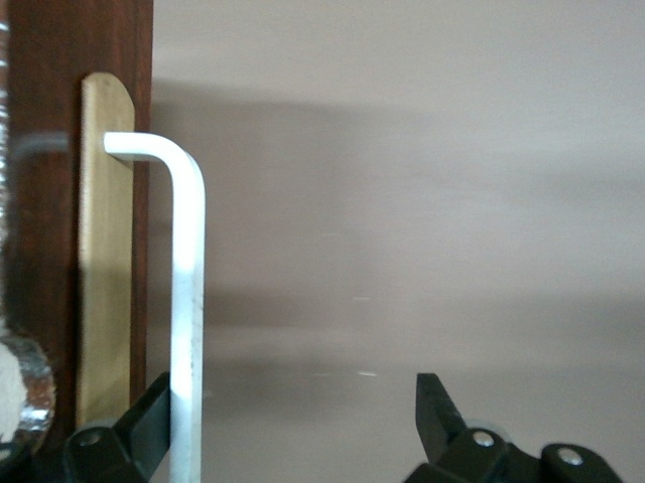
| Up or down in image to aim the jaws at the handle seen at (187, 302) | Up. |
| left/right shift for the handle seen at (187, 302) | 35 mm left. |
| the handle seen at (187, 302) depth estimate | 128 mm. |
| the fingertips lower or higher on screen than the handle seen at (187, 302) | Lower. |
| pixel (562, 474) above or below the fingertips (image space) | Below. |
